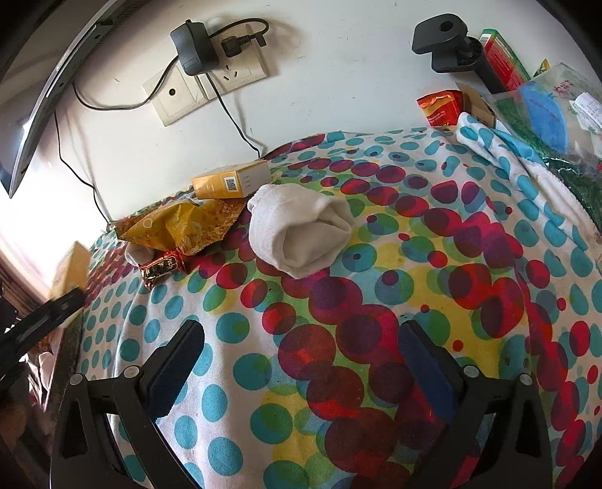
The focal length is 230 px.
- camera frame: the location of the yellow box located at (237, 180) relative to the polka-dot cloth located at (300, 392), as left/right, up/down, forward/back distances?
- 6.3 centimetres to the left, 14.9 centimetres up, 11.0 centimetres forward
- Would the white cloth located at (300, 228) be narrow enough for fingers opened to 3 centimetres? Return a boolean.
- false
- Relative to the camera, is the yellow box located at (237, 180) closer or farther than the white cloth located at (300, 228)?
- farther
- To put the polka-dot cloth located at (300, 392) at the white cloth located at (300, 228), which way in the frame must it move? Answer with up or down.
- up
